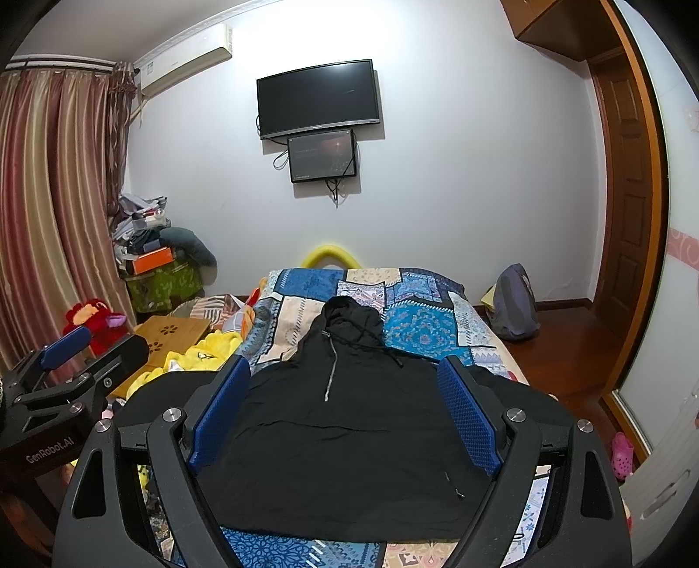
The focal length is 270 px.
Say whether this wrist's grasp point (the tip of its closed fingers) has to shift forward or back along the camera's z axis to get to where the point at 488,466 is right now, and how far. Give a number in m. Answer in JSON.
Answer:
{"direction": "back", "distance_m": 0.070}

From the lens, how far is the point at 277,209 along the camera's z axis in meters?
1.665

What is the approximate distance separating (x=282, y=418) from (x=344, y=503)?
0.718 ft

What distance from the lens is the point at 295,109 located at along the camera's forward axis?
1332 millimetres

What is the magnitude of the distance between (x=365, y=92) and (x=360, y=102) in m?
0.073

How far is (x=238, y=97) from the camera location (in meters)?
1.384

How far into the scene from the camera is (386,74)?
1.232 m

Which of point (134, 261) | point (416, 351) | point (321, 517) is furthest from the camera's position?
point (134, 261)

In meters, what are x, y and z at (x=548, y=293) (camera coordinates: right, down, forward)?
(1.574, 0.037, 1.598)

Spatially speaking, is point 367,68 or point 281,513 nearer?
point 281,513

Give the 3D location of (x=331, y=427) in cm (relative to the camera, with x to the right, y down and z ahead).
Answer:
(-1.6, 23.5, 41.4)

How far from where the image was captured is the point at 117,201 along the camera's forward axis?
153.1cm

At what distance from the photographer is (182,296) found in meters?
1.646

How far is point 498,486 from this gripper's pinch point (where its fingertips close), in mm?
93

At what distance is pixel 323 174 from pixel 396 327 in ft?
3.617

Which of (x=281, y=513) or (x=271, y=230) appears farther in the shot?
(x=271, y=230)

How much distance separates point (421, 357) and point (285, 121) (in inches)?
58.65

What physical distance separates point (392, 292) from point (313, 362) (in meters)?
0.413

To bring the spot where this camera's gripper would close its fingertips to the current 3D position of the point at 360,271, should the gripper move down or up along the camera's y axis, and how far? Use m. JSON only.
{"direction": "up", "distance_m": 0.107}

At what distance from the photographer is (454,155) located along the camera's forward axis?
1.378 metres

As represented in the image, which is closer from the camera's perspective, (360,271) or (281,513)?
(281,513)

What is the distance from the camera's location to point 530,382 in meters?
1.104

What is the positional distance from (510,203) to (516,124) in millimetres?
546

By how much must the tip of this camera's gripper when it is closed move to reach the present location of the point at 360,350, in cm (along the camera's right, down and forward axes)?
(4.2, 10.2, 46.4)

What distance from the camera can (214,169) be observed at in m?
1.599

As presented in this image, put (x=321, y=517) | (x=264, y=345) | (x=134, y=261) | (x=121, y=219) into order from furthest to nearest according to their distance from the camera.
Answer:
(x=121, y=219), (x=134, y=261), (x=264, y=345), (x=321, y=517)

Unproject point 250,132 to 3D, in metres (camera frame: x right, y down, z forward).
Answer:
(-0.590, -1.026, 1.480)
